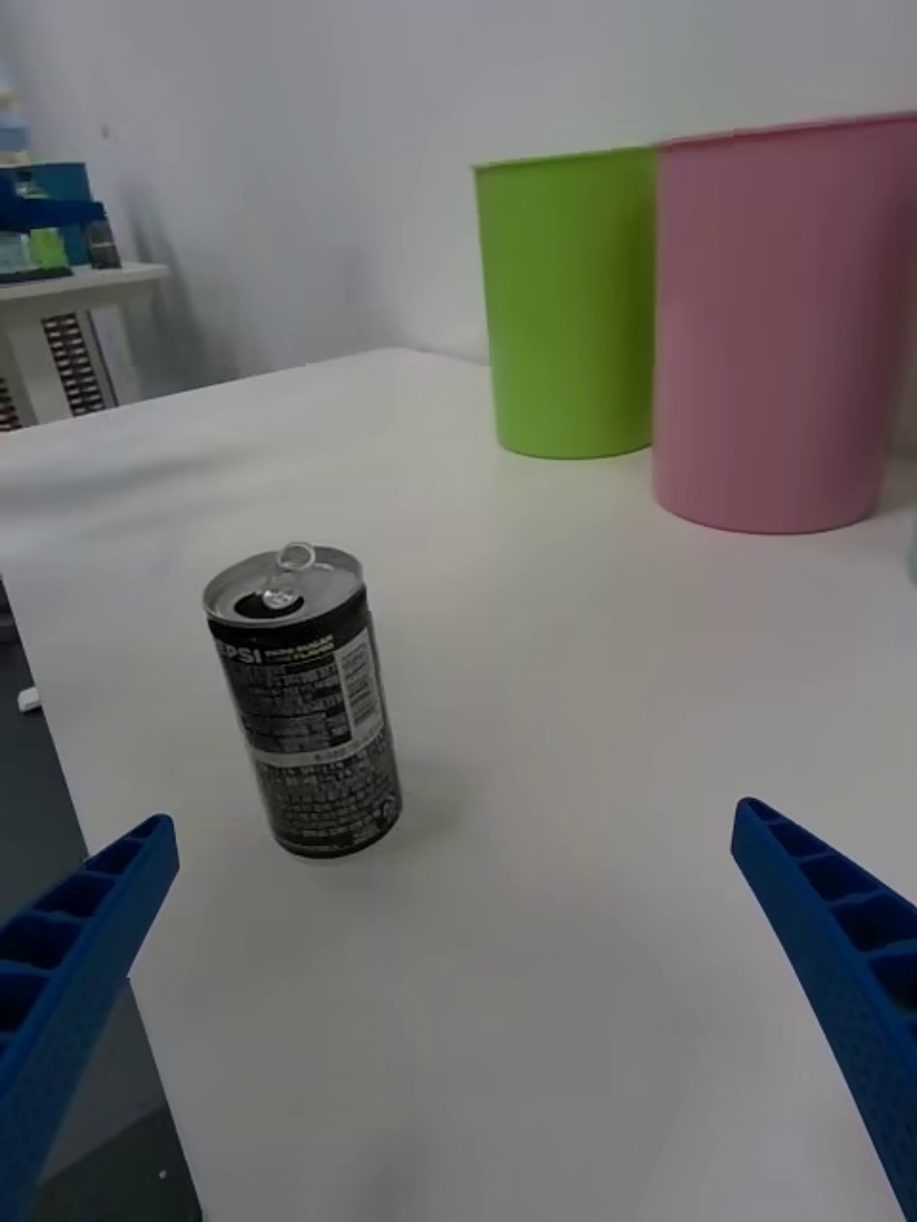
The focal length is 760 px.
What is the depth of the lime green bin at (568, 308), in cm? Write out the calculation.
True span ~ 22.1 cm
Edges: (564, 157), (588, 459)
Span in pixels = sqrt((588 - 564)**2 + (459 - 157)**2) = 303 px
Depth = focal length * true span / span in pixels = 760 * 22.1 / 303 = 55.4 cm
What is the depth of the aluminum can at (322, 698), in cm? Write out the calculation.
True span ~ 4.9 cm
Edges: (237, 717), (381, 685)
Span in pixels = sqrt((381 - 237)**2 + (717 - 685)**2) = 148 px
Depth = focal length * true span / span in pixels = 760 * 4.9 / 148 = 25.2 cm
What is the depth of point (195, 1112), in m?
0.199
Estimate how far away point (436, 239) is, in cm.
94.5
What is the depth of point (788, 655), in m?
0.358
